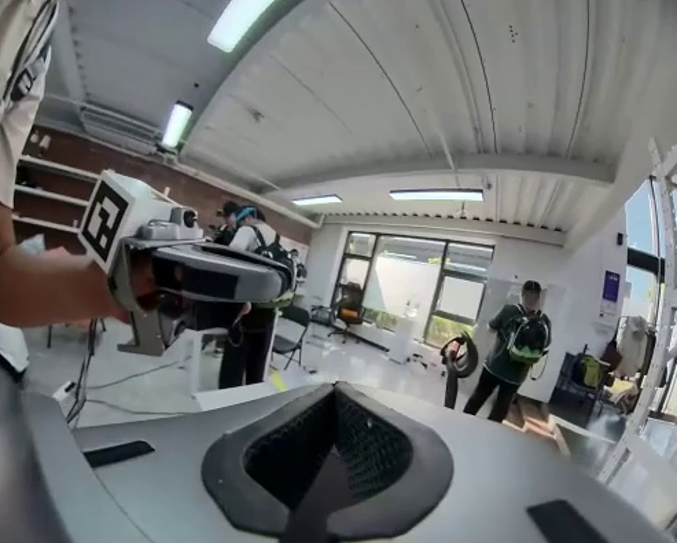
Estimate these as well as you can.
distant one of the point at [426, 110], the point at [414, 309]:
the point at [414, 309]
depth gap the point at [253, 113] vs the point at [236, 356]:
0.73 metres
the point at [333, 136] distance from viewpoint:
2.39 metres
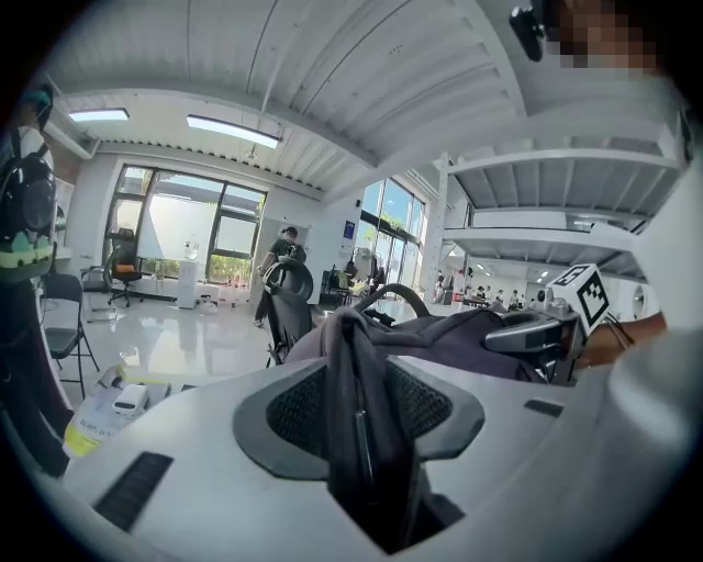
distant one of the point at [430, 204], the point at [312, 253]:
the point at [430, 204]
depth gap the point at [430, 153] vs the point at [481, 197]:
0.56 metres
the point at [376, 194] distance from viewpoint:
4.86 metres
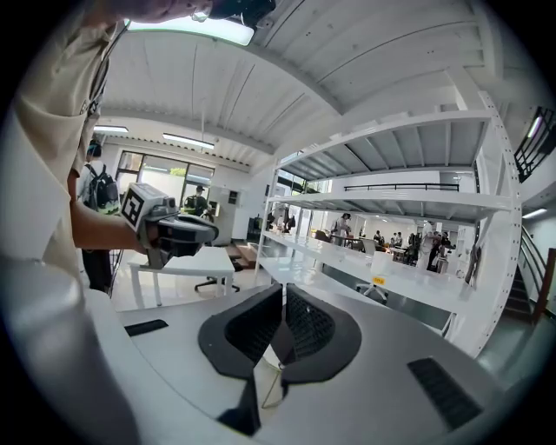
distant one of the point at [382, 272], the point at [290, 102]:
the point at [290, 102]
the point at [354, 260] distance from viewpoint:
0.73 metres
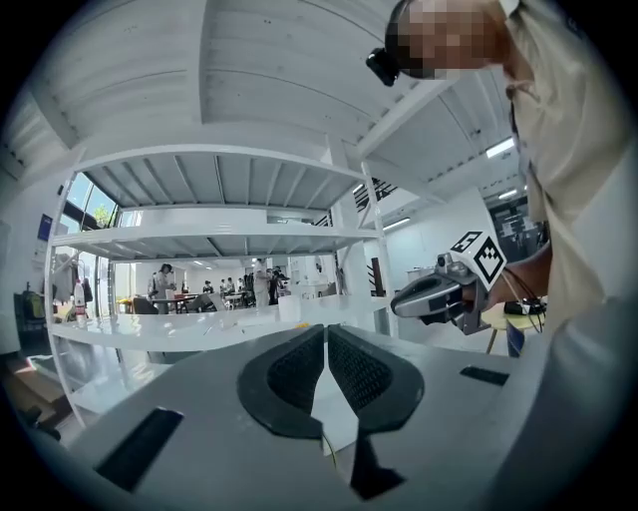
distant one of the point at [291, 197], the point at [191, 245]:
the point at [291, 197]
the point at [317, 317] distance from viewpoint:
0.65 metres
